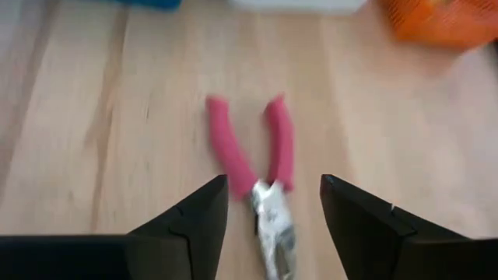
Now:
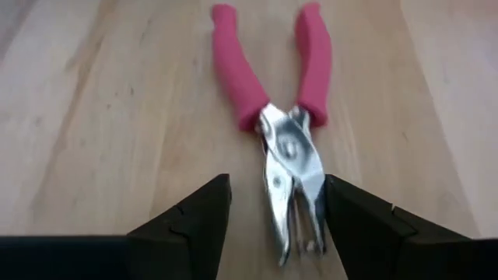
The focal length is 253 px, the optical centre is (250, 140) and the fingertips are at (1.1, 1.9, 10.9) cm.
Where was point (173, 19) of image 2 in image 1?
[171, 98]
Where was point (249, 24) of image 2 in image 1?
[232, 105]
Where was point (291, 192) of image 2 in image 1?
[275, 242]
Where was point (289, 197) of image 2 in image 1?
[274, 245]
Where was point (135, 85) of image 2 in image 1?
[149, 159]
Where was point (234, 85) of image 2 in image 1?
[229, 166]
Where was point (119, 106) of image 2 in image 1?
[139, 179]
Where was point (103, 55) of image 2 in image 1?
[116, 129]
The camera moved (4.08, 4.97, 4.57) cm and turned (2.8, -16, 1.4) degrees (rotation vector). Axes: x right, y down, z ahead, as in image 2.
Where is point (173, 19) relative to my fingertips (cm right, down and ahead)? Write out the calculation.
In image 1: (171, 98)
Lens distortion: small
With the camera's turn undone = (171, 98) rotated by (-2.8, 16, -1.4) degrees = (244, 113)
Disparity in y = 113 − 19 = 94 px
Pixels from centre = 113 − 140 = -27 px
Depth = (focal length × move down − pixels from centre × move ahead) ÷ disparity = (253 × 4.97 − (-27) × 4.57) ÷ 94 = (1257.41 − (-123.39)) ÷ 94 = 1380.8 ÷ 94 = 14.7 cm
Right of the camera = (x − centre x) × depth ÷ focal length = (173 − 250) × 14.7 ÷ 253 = -4.5 cm
Down from the camera = (y − centre y) × depth ÷ focal length = (19 − 140) × 14.7 ÷ 253 = -7.0 cm
From the fingertips = (right, down, depth) − fingertips = (-4.5, -7.0, 14.7) − (1.1, 1.9, 10.9) = (-5.6, -8.9, 3.8) cm
If I closed now, would that point be between the fingertips? no
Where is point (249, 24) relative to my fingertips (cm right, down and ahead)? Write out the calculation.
In image 1: (232, 105)
Lens distortion: small
With the camera's turn undone = (232, 105) rotated by (-2.8, 16, -1.4) degrees = (303, 117)
Disparity in y = 117 − 24 = 93 px
Pixels from centre = 117 − 140 = -23 px
Depth = (focal length × move down − pixels from centre × move ahead) ÷ disparity = (253 × 4.97 − (-23) × 4.57) ÷ 93 = (1257.41 − (-105.11)) ÷ 93 = 1362.52 ÷ 93 = 14.7 cm
Right of the camera = (x − centre x) × depth ÷ focal length = (249 − 250) × 14.7 ÷ 253 = -0.1 cm
Down from the camera = (y − centre y) × depth ÷ focal length = (24 − 140) × 14.7 ÷ 253 = -6.7 cm
From the fingertips = (right, down, depth) − fingertips = (-0.1, -6.7, 14.7) − (1.1, 1.9, 10.9) = (-1.2, -8.6, 3.8) cm
If I closed now, would that point be between the fingertips? no
